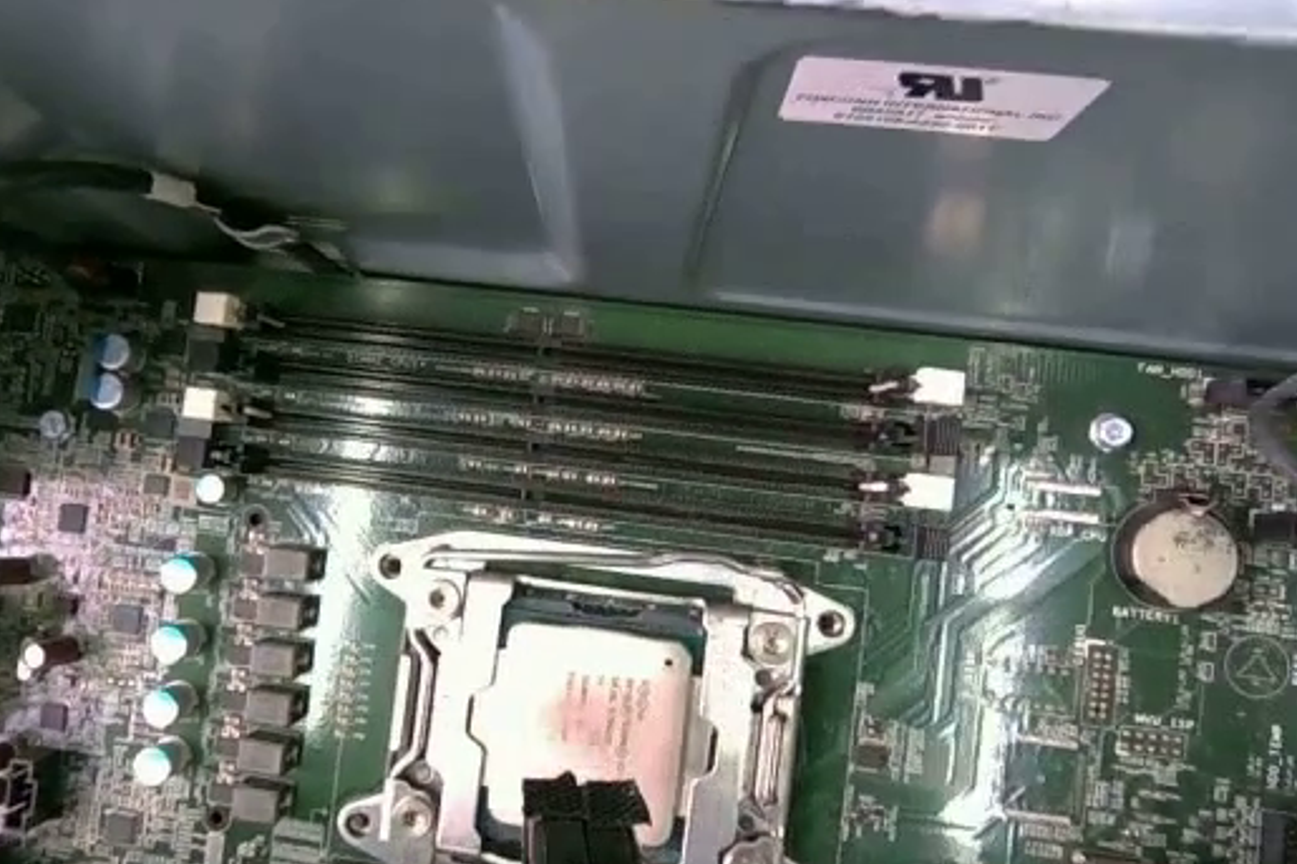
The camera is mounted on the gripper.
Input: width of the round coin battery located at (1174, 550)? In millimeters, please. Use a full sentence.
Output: Side to side, the width of the round coin battery located at (1174, 550) is about 22mm.
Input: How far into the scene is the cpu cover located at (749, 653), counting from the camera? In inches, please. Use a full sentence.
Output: The distance between the lens and the cpu cover located at (749, 653) is 8.0in.
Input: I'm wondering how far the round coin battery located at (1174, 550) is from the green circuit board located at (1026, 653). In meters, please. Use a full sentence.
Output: The Euclidean distance from the green circuit board located at (1026, 653) to the round coin battery located at (1174, 550) measures 0.035m.
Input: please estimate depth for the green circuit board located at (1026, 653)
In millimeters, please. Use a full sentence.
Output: In camera coordinates, the green circuit board located at (1026, 653) has a depth of 204mm.
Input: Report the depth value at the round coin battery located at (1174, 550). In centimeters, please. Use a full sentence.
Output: The round coin battery located at (1174, 550) appears at a camera distance of 19.7cm.
